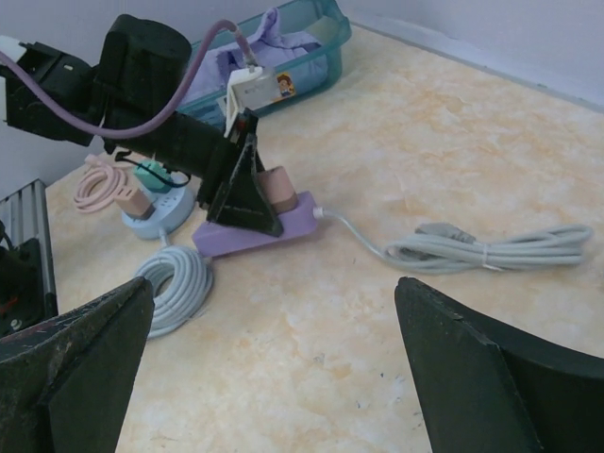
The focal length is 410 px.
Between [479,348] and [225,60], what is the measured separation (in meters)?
0.677

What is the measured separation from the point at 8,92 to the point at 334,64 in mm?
481

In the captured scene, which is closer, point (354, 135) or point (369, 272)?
point (369, 272)

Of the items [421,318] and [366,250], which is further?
[366,250]

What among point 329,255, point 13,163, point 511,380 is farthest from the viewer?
point 13,163

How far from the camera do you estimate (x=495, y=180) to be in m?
0.475

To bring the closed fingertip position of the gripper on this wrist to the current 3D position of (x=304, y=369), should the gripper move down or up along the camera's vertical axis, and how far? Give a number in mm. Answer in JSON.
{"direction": "down", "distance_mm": 118}

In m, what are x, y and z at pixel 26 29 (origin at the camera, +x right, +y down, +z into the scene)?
(-0.483, -0.346, 0.695)

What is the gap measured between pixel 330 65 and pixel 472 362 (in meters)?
0.658

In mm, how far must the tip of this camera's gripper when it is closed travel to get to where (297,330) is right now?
292

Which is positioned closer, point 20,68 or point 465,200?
point 20,68

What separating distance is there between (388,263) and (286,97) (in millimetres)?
368

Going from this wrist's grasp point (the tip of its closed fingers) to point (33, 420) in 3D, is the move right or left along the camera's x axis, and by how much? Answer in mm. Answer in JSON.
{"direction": "left", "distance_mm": 42}

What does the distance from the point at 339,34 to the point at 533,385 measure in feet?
2.196

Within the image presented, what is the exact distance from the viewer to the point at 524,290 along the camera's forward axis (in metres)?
0.384

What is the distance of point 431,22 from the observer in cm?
71.0

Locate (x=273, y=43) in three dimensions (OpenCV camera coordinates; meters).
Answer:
(-0.050, -0.317, 0.707)

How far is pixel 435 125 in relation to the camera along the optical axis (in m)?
0.568

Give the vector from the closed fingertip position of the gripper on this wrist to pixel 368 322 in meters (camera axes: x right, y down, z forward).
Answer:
(0.075, 0.074, 0.261)

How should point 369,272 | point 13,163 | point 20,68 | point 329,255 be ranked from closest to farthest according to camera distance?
point 20,68
point 369,272
point 329,255
point 13,163

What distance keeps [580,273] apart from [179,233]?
1.575 ft

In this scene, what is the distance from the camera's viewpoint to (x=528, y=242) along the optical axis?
401mm

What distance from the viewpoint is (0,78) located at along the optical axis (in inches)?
13.42

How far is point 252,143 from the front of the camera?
38.8cm

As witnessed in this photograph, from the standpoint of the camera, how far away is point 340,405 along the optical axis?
0.366 metres

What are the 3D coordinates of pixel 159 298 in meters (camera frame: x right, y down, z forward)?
(-0.170, 0.086, 0.477)

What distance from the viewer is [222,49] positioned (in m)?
0.678
